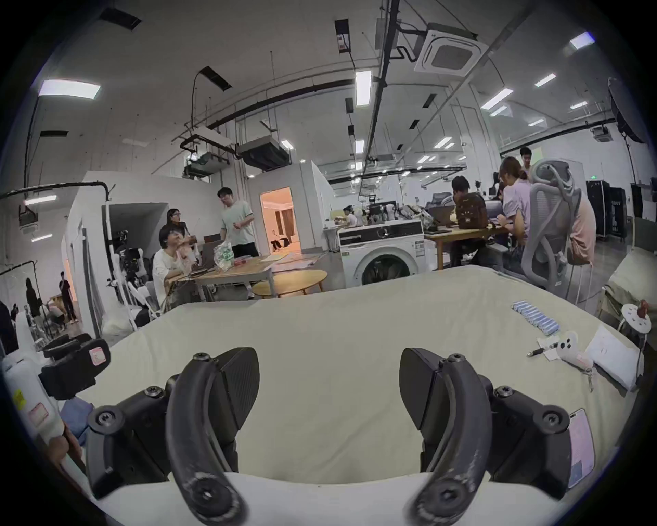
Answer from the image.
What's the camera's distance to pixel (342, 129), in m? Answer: 6.414
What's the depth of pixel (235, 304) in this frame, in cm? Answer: 103.4
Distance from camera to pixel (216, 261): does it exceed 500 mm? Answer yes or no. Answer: yes
